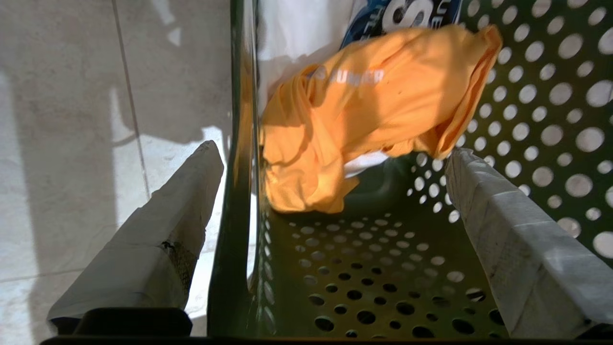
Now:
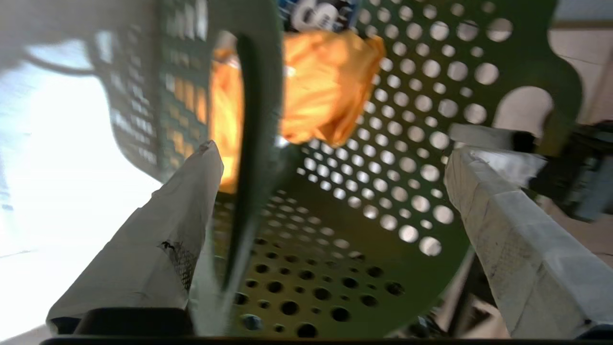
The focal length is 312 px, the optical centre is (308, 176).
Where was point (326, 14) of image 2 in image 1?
[421, 10]
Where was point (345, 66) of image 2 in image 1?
[448, 62]
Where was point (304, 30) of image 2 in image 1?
[394, 31]
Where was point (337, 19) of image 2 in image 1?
[434, 13]
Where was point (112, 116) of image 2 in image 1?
[226, 140]
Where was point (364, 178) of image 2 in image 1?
hidden
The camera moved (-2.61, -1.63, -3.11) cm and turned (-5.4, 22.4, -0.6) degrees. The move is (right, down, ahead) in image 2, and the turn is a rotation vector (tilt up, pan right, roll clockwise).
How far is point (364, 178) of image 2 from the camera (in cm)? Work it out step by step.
Match in image 1: hidden, so can't triangulate
Depth ≈ 37.0 cm
